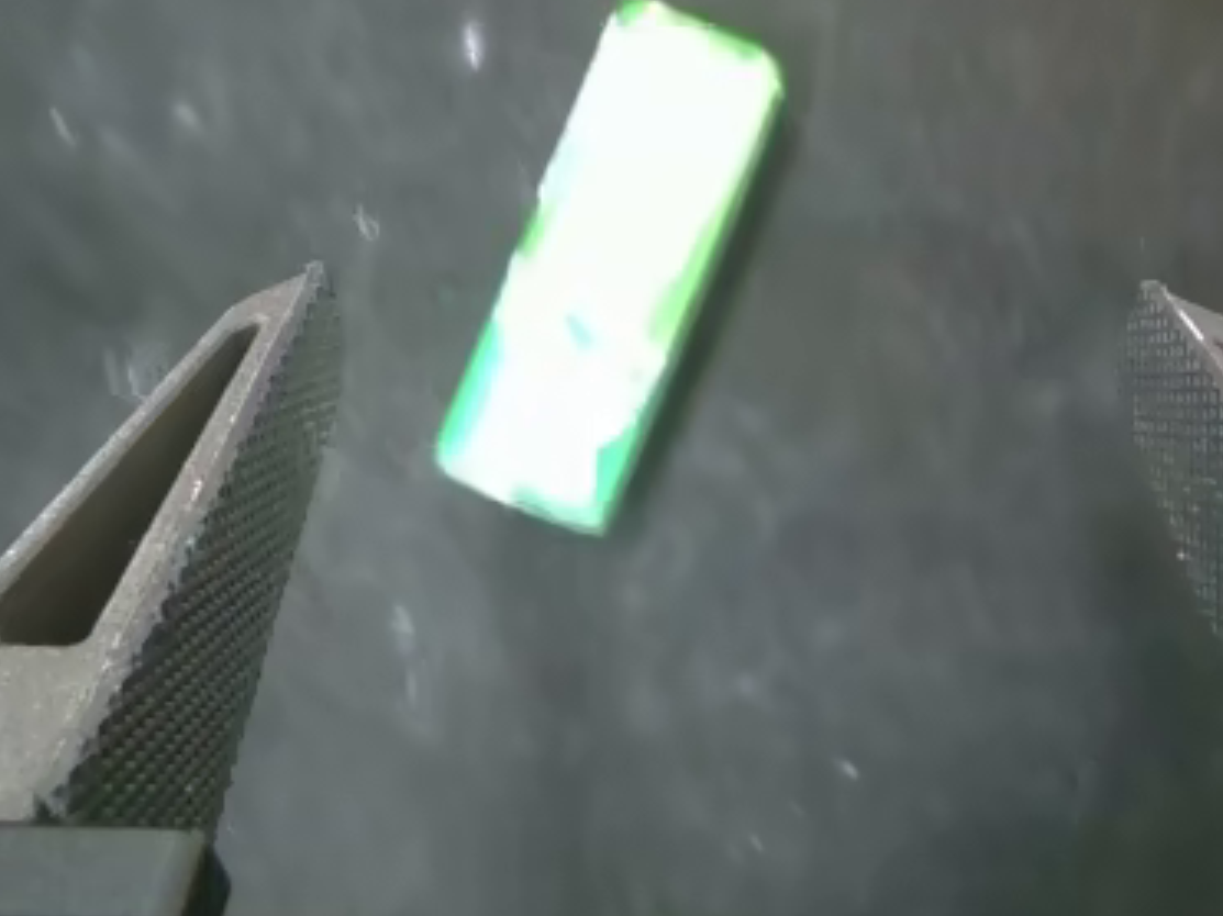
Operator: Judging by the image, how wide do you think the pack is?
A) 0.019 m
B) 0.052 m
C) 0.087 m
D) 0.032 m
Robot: D
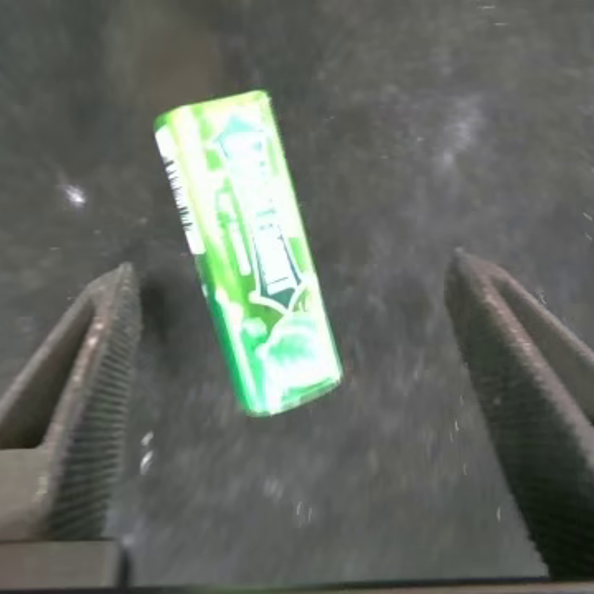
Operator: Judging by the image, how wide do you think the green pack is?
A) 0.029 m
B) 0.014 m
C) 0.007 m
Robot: A
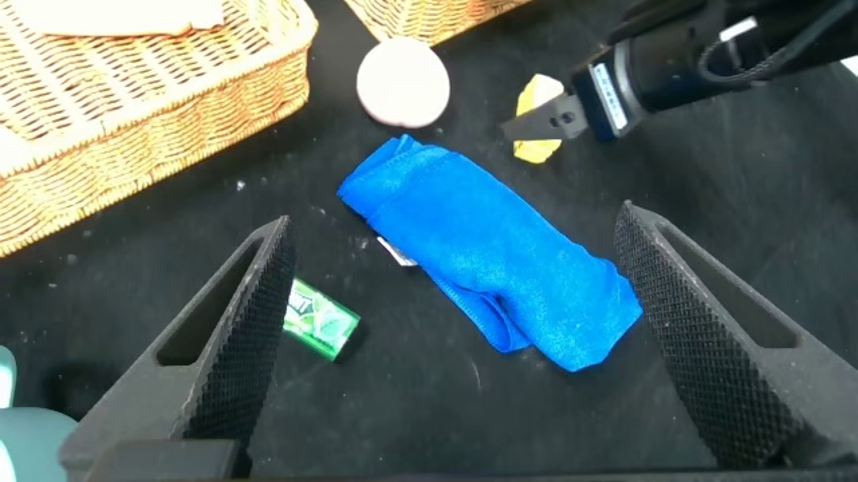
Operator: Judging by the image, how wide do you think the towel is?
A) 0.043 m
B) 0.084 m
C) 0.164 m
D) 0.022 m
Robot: B
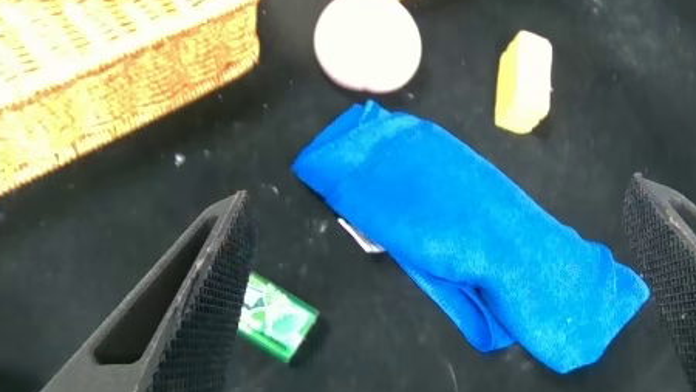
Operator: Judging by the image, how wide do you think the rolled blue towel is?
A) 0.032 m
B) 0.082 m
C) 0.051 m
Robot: B
